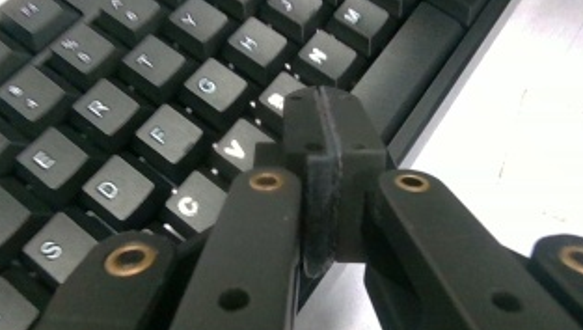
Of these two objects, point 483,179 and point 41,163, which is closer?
point 41,163

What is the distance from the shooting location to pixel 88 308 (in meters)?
0.051

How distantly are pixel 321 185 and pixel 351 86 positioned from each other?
5.4cm

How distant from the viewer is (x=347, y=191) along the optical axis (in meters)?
0.078

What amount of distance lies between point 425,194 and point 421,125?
0.177ft

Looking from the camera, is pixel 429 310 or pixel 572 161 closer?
pixel 429 310

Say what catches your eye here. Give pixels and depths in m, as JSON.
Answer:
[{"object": "black keyboard", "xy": [125, 77], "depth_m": 0.116}, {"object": "space bar", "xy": [410, 56], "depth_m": 0.123}]

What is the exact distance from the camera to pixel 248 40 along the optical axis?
0.391 feet

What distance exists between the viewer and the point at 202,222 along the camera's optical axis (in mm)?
100

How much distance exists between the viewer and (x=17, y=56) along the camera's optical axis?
0.378ft

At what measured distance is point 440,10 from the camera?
131 mm

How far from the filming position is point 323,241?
3.25 inches

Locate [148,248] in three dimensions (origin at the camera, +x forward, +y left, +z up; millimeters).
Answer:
(62, 22, -13)

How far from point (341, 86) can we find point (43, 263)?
90mm

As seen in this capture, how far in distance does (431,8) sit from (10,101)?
12.7cm

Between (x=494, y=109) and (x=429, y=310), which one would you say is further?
(x=494, y=109)

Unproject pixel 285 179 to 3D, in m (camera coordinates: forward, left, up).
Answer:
(0.075, 0.001, -0.003)

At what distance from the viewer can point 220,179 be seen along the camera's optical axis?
10.8 cm
